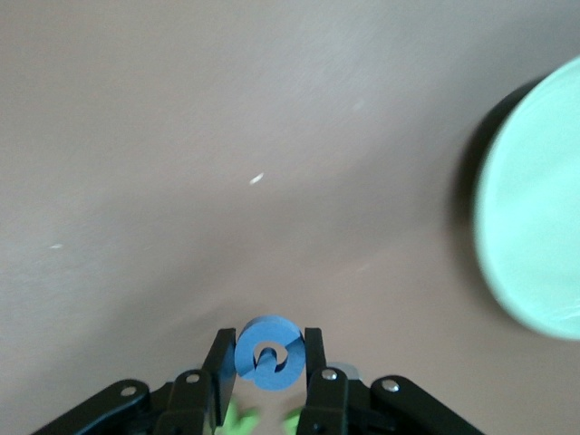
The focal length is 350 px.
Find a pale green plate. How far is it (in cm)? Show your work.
Location: (528, 186)
Endpoints: (526, 95), (526, 325)
Apparent span = 325 - 95 = 230 px
Actual span: about 15.8 cm
Depth = focal length * actual span / apparent span = 350 * 15.8 / 230 = 24.0 cm
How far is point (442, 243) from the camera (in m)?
0.255
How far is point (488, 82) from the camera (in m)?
0.239
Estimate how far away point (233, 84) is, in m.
0.220
